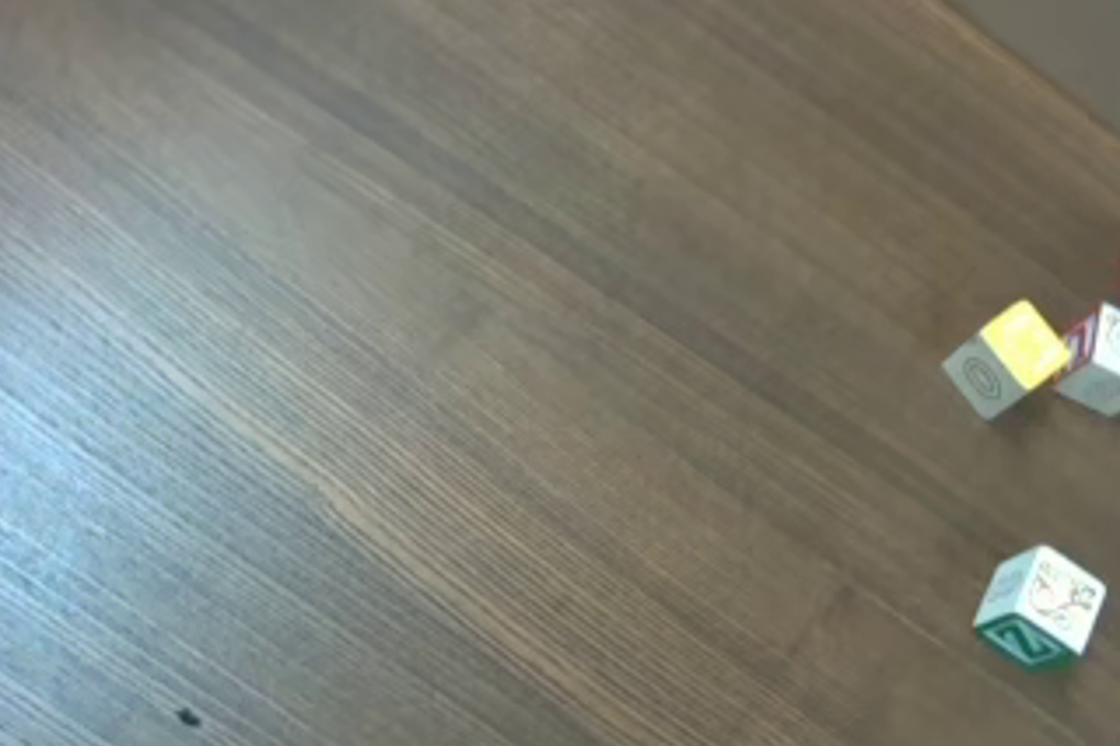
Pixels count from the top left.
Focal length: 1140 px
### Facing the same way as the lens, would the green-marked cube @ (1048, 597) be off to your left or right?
right

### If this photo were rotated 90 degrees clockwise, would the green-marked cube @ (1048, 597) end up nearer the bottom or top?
bottom

